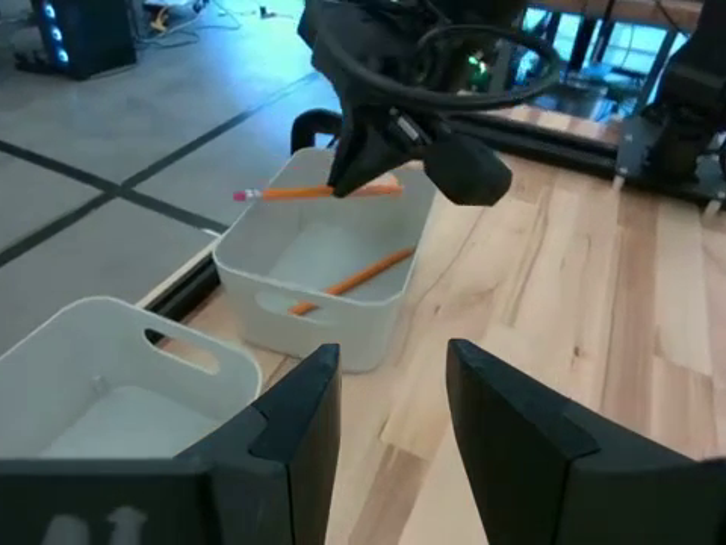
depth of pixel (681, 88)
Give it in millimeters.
540
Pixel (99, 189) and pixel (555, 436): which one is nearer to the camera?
pixel (555, 436)
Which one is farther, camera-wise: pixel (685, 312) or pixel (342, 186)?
pixel (685, 312)
